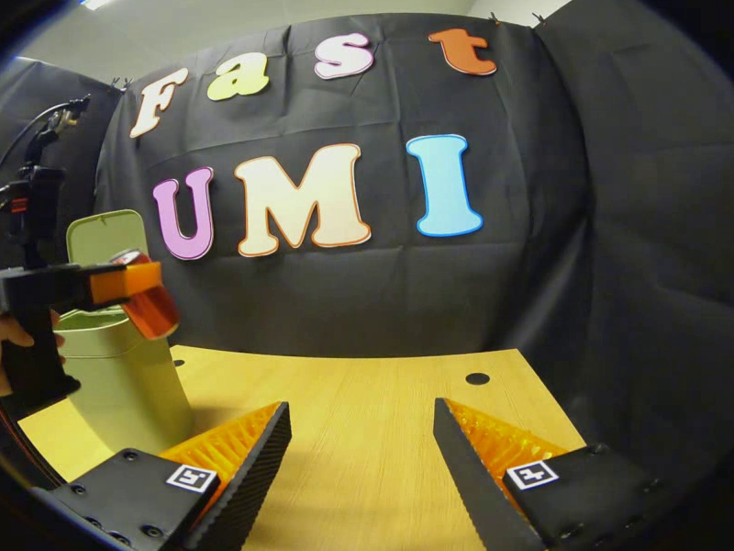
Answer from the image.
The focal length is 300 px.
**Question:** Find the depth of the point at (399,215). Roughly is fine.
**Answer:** Approximately 731 mm

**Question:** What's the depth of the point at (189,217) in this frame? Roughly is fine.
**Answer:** Approximately 788 mm

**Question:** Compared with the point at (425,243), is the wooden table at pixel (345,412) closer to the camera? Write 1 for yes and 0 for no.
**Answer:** 1

